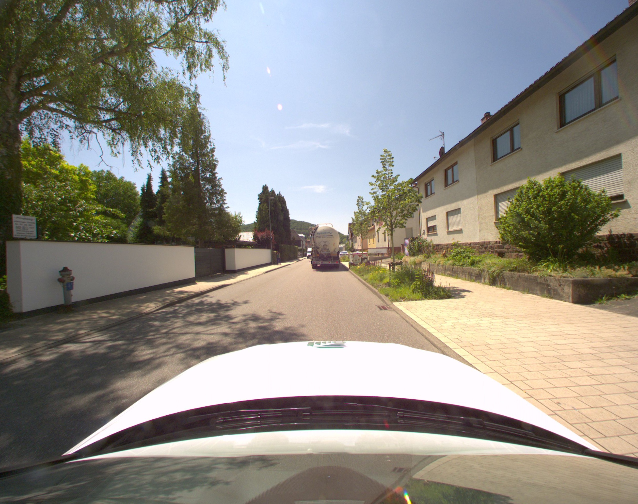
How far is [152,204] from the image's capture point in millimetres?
29189

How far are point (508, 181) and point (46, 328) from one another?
1599cm

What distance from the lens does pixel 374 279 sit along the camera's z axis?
1110 centimetres

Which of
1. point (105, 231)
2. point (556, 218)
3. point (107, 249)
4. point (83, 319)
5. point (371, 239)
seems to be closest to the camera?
point (83, 319)

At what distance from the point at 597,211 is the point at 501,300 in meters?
3.43

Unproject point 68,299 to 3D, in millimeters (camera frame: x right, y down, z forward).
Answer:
(-6476, 1217, 6059)

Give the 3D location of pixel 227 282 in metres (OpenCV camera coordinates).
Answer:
(-5.14, 1.66, 12.73)

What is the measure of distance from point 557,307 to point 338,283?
25.2 feet

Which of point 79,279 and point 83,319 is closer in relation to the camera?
point 83,319

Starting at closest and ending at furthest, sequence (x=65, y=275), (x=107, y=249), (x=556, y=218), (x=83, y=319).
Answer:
(x=83, y=319) → (x=65, y=275) → (x=556, y=218) → (x=107, y=249)

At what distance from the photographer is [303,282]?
12089 mm

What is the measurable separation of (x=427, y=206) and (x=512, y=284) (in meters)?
13.4

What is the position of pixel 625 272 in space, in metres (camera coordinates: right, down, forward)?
(7.10, 0.51, 5.61)

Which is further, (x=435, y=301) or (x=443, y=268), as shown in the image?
(x=443, y=268)

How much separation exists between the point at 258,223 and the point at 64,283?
32769 millimetres

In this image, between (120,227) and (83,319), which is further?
(120,227)

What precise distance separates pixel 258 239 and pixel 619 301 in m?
29.0

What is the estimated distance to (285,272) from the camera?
18802 mm

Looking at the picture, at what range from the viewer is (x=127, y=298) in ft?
25.5

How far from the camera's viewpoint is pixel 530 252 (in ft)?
24.4

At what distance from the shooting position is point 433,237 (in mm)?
18695

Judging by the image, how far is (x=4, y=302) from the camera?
5.30 m

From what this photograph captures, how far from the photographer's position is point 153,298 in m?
7.89
